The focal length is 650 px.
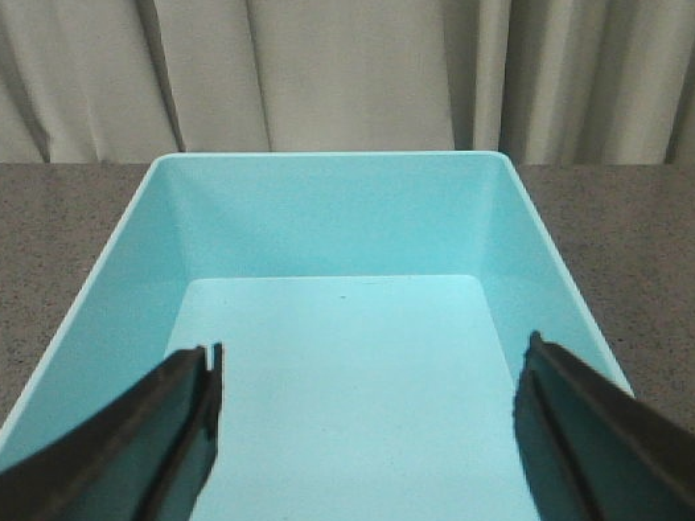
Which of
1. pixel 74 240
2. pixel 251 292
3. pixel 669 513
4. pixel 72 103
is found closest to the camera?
pixel 669 513

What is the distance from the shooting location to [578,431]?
0.09 metres

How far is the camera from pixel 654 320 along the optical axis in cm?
44.8

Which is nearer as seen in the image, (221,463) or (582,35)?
(221,463)

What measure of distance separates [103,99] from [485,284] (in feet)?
1.30

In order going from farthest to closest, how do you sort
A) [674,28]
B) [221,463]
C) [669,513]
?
[674,28] > [221,463] > [669,513]

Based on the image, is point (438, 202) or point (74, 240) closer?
point (438, 202)

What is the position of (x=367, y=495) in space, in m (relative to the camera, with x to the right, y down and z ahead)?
(0.011, 0.119, 0.335)

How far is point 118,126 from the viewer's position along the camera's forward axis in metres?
0.63

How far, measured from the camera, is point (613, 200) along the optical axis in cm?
58.9

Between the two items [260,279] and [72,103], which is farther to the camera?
[72,103]

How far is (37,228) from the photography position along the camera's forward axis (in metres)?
0.56

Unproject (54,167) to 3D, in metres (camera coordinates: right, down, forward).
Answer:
(-0.290, -0.093, 0.652)

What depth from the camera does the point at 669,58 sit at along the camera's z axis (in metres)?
0.59

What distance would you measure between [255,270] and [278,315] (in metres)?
0.05

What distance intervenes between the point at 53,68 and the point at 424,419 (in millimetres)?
481

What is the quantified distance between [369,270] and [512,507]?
0.21m

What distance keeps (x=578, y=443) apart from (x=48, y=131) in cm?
66.6

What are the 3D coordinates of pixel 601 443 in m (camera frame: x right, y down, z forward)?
(0.033, 0.024, 0.085)

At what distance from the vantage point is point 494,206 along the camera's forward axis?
0.44m

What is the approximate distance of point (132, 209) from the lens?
14.86 inches

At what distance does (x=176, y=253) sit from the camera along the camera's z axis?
0.45m

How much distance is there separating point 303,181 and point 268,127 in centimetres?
21.3
